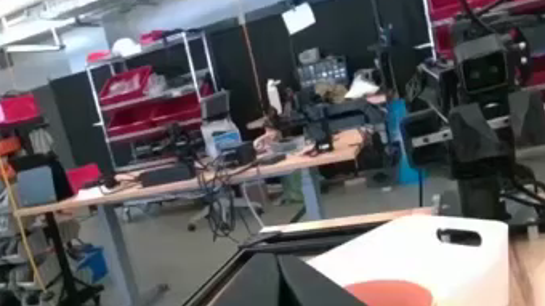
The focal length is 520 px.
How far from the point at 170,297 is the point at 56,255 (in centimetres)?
72.3

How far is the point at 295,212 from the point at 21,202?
5.969 feet

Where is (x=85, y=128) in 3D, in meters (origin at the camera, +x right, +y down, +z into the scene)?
(-1.957, -0.248, 5.302)

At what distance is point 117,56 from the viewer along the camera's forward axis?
5233 millimetres

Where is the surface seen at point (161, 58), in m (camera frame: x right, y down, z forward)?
(-1.125, -0.937, 5.191)

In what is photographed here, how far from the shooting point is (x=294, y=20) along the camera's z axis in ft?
15.667

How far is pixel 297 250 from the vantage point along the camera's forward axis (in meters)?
0.817

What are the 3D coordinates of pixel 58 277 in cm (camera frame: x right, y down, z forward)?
(-127.0, 73.9, 292.7)

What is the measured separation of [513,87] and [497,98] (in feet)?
0.060

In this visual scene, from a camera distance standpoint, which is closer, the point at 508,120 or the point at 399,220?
the point at 508,120

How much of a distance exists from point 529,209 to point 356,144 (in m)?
1.465

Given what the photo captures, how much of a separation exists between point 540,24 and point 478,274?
3959mm

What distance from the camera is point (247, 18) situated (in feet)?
16.206

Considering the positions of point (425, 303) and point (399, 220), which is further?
point (399, 220)

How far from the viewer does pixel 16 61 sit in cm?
535.2

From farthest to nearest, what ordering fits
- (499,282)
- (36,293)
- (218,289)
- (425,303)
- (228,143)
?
(36,293) > (228,143) > (218,289) > (499,282) > (425,303)

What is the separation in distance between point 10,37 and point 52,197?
134.89 inches

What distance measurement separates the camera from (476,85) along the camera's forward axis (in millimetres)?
576

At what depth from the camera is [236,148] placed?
7.922 ft

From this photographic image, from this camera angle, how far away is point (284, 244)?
2.781ft

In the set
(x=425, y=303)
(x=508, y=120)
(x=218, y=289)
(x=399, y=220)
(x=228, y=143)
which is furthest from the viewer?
(x=228, y=143)

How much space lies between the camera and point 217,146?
251.7 cm

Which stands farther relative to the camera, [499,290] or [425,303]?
[499,290]
